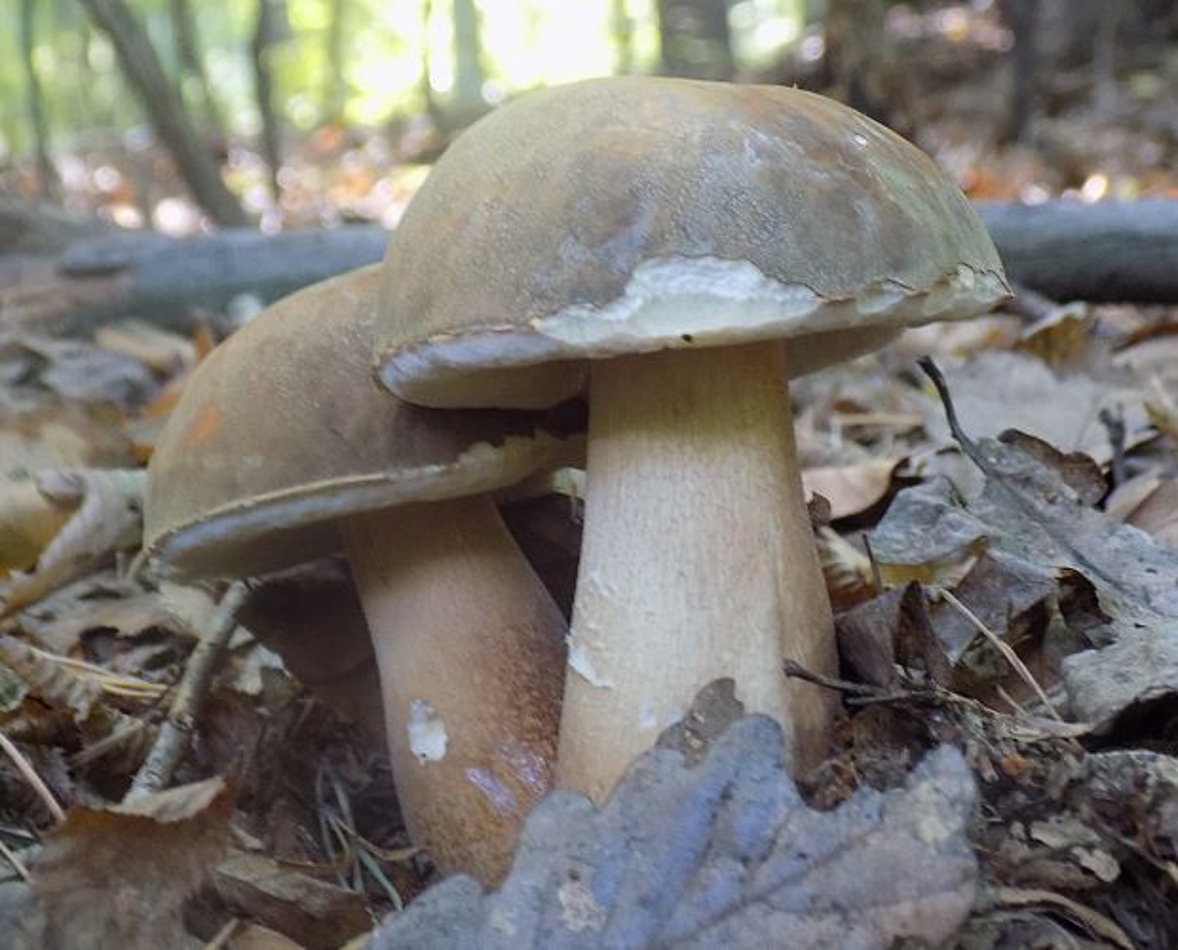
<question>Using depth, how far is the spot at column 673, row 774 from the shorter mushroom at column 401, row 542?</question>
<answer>About 8 cm, straight-line.</answer>
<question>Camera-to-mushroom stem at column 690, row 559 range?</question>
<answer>The camera is 29 cm from the mushroom stem at column 690, row 559.</answer>
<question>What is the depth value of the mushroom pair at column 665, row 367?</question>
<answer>I'd estimate 29 cm.</answer>
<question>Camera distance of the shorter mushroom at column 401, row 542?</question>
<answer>Roughly 33 cm.</answer>
